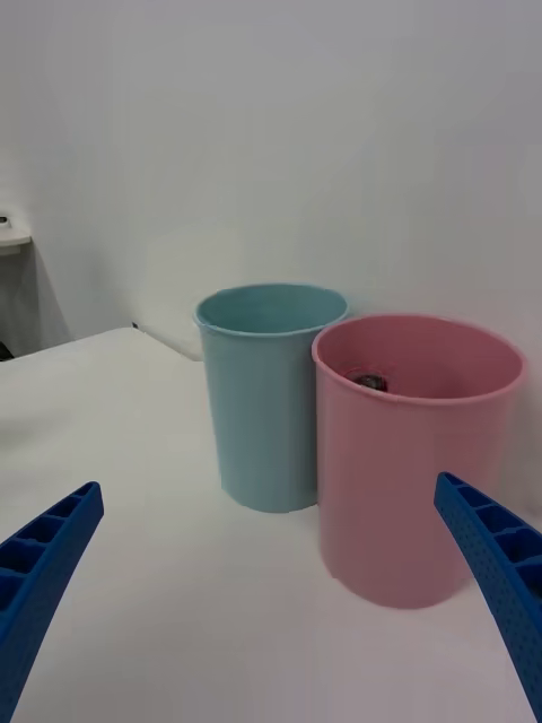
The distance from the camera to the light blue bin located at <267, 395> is 42.9 cm.
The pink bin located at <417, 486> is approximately 14.3 cm in width.
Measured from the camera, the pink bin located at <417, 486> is 32.6 cm away.
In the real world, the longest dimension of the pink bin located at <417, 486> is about 26.5 cm.
